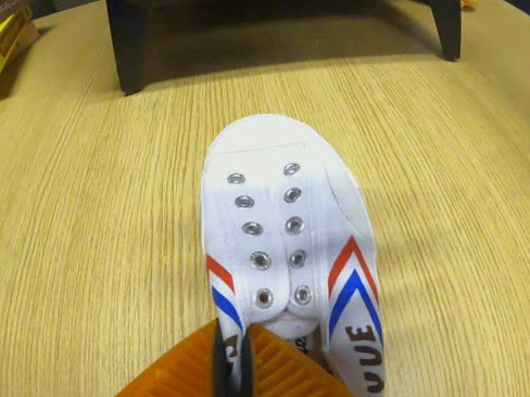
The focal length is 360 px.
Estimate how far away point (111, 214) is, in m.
0.212
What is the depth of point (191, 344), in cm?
12.4
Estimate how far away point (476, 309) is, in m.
0.144
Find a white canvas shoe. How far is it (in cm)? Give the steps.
Position in the image: (286, 221)
Endpoints: (208, 269), (374, 254)
Size in pixels = sqrt((374 - 208)^2 + (269 - 254)^2) = 167 px
True size: about 7.0 cm
Distance = focal length * true size / size in pixels = 360 * 7.0 / 167 = 15.1 cm
